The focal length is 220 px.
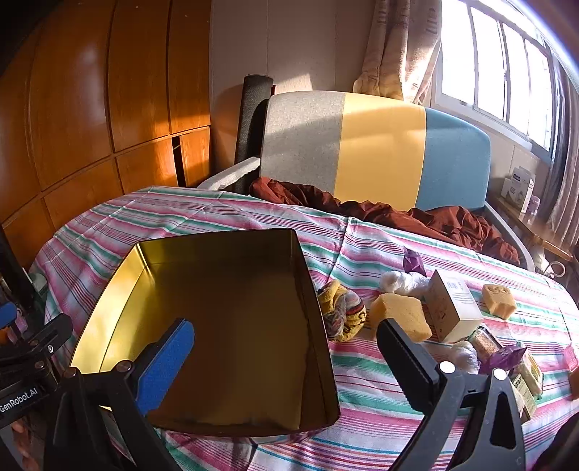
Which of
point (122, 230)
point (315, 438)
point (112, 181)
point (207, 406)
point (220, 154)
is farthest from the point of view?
point (220, 154)

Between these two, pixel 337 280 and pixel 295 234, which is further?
pixel 295 234

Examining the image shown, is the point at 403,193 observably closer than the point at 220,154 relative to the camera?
Yes

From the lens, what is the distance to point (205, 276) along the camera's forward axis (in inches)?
12.96

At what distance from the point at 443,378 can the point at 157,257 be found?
0.403 meters

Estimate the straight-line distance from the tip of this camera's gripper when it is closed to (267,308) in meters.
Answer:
0.160

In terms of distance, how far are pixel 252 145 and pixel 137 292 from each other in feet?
3.282

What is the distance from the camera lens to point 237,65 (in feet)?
3.234

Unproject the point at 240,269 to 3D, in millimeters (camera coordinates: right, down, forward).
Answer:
(-69, 25, 343)

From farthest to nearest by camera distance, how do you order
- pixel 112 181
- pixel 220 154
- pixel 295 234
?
pixel 220 154
pixel 112 181
pixel 295 234

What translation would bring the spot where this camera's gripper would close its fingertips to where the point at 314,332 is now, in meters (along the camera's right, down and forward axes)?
(0.032, 0.053, 0.109)

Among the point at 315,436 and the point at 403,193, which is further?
the point at 403,193

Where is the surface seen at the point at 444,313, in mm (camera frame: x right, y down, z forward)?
(210, 79, 229)

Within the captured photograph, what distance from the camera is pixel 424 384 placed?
0.057m

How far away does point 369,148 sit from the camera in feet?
2.716

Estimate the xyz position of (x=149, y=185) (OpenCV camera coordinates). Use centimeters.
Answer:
(-69.0, -34.5, 95.1)

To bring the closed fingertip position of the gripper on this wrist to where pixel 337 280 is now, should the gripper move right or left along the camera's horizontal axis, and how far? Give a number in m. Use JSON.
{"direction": "right", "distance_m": 0.059}

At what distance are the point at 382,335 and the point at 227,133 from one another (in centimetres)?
147.7

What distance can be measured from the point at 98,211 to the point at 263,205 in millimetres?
619

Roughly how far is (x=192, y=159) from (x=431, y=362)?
54.98 inches

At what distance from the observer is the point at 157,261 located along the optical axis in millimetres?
348

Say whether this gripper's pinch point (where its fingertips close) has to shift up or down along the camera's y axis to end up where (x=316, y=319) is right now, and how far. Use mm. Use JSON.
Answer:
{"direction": "down", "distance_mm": 33}

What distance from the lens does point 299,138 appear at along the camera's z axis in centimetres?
92.1

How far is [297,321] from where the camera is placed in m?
0.265

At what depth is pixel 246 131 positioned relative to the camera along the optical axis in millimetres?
1049

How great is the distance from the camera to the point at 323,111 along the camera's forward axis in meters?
0.843

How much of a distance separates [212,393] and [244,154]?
1.144m
